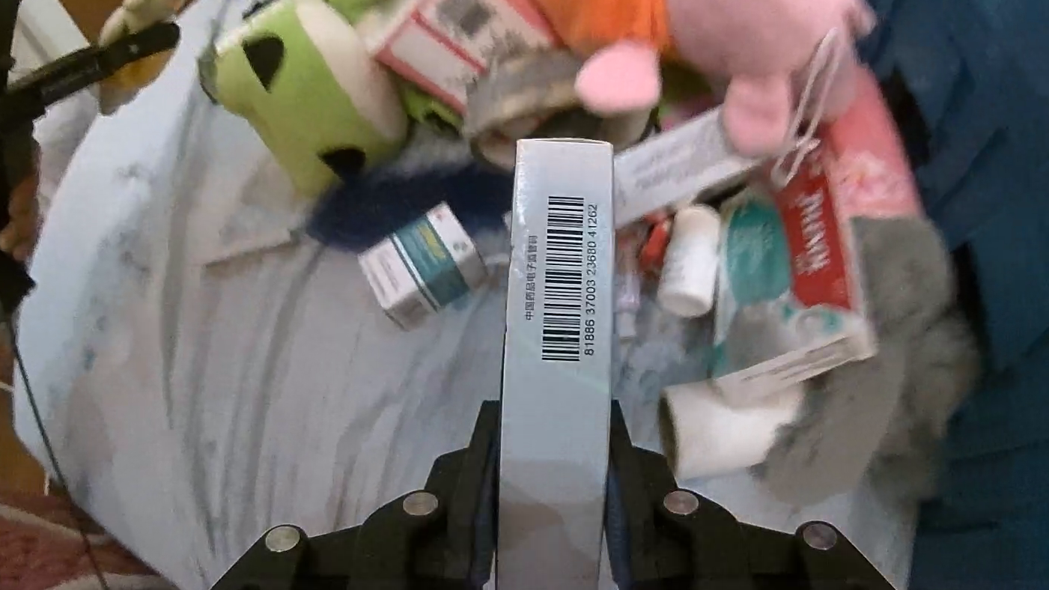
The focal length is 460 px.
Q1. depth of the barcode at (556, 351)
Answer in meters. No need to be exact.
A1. 0.10 meters

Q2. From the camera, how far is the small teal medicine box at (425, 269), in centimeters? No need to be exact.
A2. 23 centimeters

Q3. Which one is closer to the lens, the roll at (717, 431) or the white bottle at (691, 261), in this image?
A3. the roll

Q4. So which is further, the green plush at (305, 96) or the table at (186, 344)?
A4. the table

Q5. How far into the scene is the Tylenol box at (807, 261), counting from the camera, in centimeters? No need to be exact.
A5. 16 centimeters

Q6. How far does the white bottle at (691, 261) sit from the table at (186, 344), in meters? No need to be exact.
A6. 0.33 meters

